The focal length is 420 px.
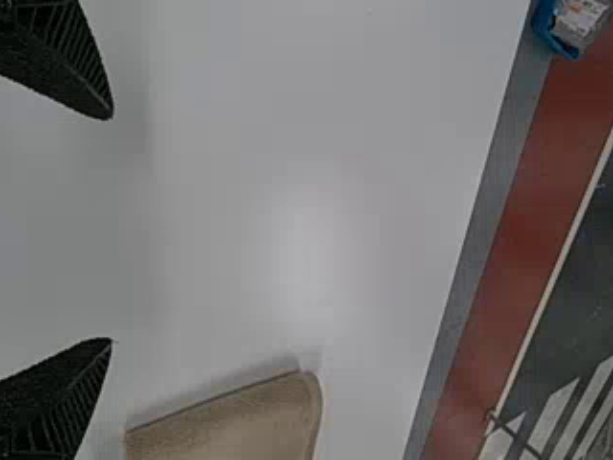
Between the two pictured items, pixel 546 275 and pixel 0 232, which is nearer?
pixel 0 232

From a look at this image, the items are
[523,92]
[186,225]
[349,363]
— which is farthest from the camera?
[523,92]

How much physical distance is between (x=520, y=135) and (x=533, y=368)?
2209 mm

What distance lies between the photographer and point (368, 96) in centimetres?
31.0

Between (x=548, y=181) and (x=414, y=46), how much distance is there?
2.256m

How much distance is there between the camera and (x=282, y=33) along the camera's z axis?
25.3 centimetres

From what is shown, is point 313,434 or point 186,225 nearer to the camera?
point 186,225

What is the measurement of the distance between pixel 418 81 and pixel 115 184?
0.789ft

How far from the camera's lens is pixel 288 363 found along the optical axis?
38.5cm

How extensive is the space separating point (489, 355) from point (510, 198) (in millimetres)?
1193

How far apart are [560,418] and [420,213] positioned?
5.087m

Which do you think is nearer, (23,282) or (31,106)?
(31,106)

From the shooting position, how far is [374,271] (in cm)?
40.0

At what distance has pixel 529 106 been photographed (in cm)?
186.0

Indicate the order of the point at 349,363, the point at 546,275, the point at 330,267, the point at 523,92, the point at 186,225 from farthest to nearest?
the point at 546,275, the point at 523,92, the point at 349,363, the point at 330,267, the point at 186,225

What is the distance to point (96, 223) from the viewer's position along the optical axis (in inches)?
9.25

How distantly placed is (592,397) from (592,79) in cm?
416.0

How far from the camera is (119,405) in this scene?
29.7 cm

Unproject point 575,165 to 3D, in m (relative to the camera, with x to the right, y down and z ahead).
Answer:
(1.459, -0.350, 2.337)

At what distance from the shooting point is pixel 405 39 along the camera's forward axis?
0.308 metres

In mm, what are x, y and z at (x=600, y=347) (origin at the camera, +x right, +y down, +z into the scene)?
(2793, 1124, 4112)

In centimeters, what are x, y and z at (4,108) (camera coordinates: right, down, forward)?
(-14.5, -5.9, 18.8)

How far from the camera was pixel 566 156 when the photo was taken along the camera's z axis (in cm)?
223.2
